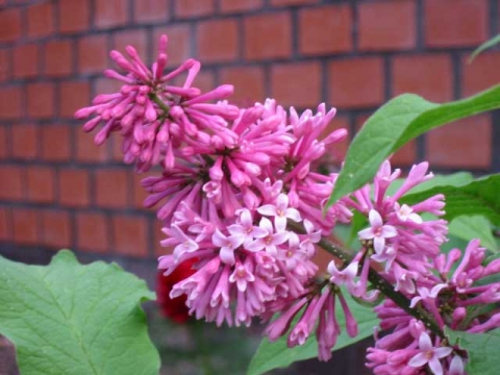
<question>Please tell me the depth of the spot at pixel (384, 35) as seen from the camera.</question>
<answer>Somewhere near 35.7 inches.</answer>
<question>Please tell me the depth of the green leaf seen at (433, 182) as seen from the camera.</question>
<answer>Somewhere near 21.6 inches.</answer>
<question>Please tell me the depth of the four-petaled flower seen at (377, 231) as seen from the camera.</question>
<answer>Somewhere near 15.6 inches.</answer>
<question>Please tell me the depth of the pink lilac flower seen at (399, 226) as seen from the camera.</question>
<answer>Somewhere near 15.9 inches.</answer>
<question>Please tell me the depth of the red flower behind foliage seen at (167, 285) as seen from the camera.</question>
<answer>Somewhere near 34.7 inches.</answer>
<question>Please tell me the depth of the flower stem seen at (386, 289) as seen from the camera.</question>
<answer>Somewhere near 15.8 inches.</answer>
